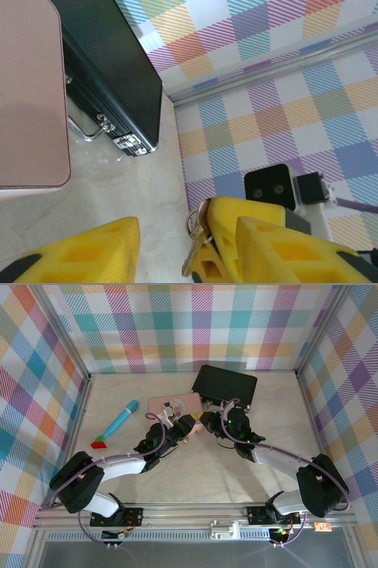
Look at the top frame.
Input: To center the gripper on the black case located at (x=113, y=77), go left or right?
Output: left
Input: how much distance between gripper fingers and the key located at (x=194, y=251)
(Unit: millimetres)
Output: 25 millimetres
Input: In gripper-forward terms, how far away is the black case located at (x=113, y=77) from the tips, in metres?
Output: 0.266 metres
